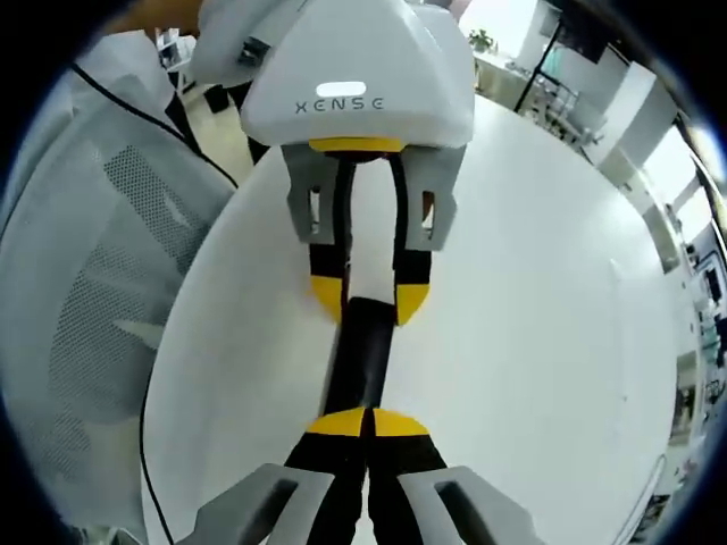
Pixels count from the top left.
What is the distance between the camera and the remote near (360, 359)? 16.6cm
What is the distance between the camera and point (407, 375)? 17.8cm
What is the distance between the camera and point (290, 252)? 20.9cm
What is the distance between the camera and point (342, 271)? 15.3cm
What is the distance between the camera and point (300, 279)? 20.0cm
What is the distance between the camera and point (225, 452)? 13.9cm
